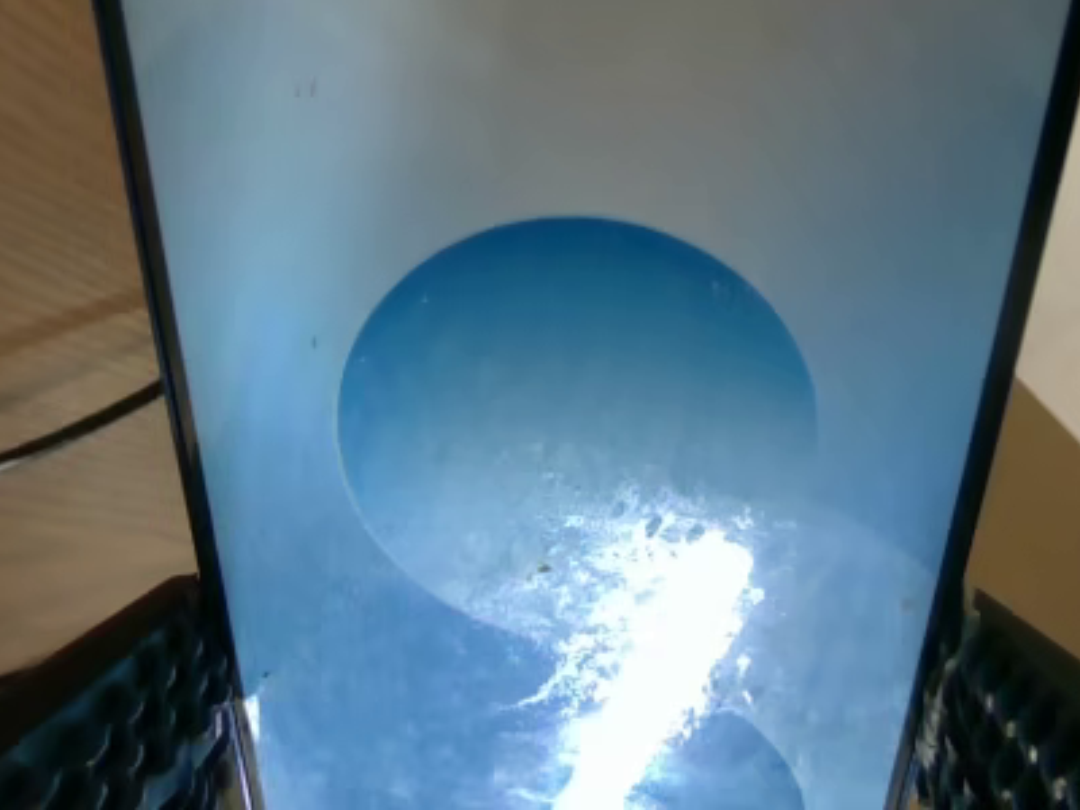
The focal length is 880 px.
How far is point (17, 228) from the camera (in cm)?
18.4
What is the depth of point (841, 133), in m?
0.069
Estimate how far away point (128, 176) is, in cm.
7.3
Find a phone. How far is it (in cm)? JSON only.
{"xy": [595, 109], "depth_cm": 6.9}
